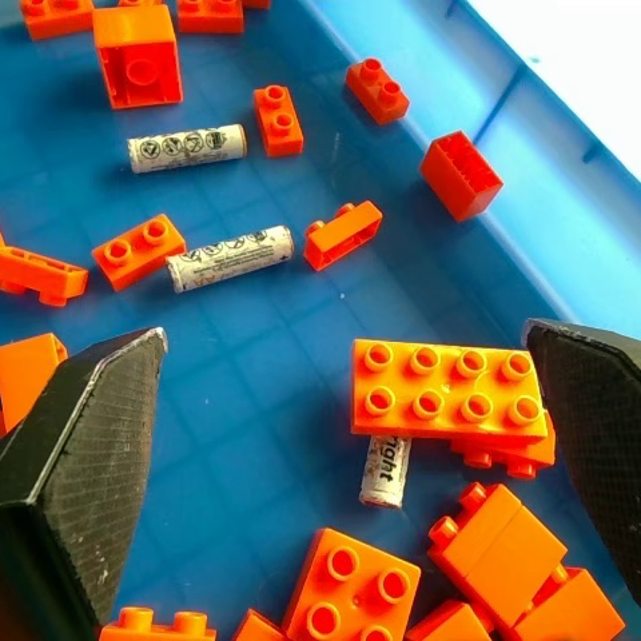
What distance is the battery at <235, 257> from the camera at? Measure in centimeters. Round it. Just the number.
=> 19
Length of the battery at <235, 257> (longest side)? Measure in centimeters. Round it. Just the number.
=> 5
Report the longest visible dimension of the orange block at <353, 226>. Measure in centimeters. Round it. Just the number.
=> 3
